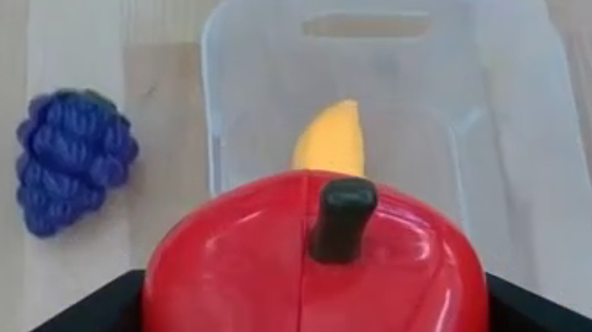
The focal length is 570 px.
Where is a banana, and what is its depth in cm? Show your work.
Position in the image: (327, 147)
Edges: (299, 138), (361, 138)
Size in pixels = 361 - 299 = 62 px
Real size: about 2.6 cm
Distance from the camera = focal length * real size / size in pixels = 570 * 2.6 / 62 = 23.9 cm
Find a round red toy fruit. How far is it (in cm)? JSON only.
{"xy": [317, 294], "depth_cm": 7.9}
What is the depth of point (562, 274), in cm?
26.7
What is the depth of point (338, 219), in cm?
7.6
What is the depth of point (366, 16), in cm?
29.2
